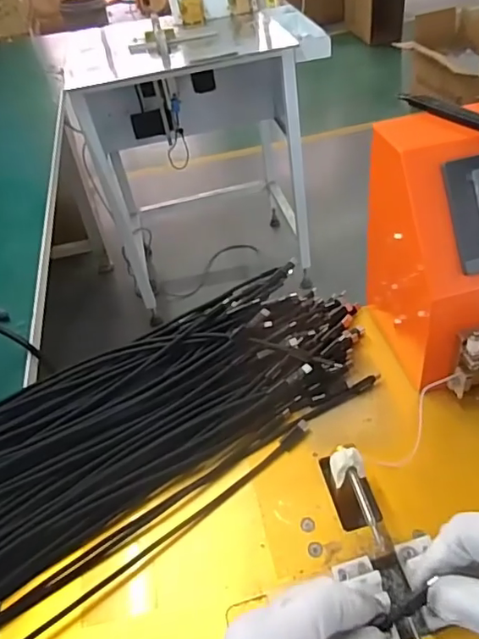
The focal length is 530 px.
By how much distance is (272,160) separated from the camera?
5.704ft

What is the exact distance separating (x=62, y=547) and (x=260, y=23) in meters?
1.374

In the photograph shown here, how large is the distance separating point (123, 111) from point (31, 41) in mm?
379

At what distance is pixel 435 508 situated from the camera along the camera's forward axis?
0.386m

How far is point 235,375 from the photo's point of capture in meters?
0.465

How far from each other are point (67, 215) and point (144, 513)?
1.431m

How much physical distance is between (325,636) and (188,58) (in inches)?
55.64

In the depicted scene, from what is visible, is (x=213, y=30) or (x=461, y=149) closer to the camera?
(x=461, y=149)

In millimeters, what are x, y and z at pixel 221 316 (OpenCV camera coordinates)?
(-16, -4, 502)

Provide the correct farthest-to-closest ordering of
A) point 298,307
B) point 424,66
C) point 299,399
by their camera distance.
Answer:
1. point 424,66
2. point 298,307
3. point 299,399

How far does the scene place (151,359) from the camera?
0.488 metres

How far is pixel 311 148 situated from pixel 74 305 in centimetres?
101.8

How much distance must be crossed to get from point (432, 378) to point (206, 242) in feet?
5.214

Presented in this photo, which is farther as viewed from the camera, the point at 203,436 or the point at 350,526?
the point at 203,436

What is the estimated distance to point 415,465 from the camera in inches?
16.18

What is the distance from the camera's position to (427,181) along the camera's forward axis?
1.205 ft

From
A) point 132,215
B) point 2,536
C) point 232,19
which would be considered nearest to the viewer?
point 2,536

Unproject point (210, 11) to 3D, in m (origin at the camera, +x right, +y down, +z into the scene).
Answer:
(-0.076, -0.798, 1.311)

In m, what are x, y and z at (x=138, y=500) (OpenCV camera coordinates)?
(-0.075, 0.136, 0.418)

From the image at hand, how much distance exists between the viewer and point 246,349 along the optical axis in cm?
47.4

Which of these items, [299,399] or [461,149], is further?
[299,399]

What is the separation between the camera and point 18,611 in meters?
0.377

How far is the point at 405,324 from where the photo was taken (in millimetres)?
508
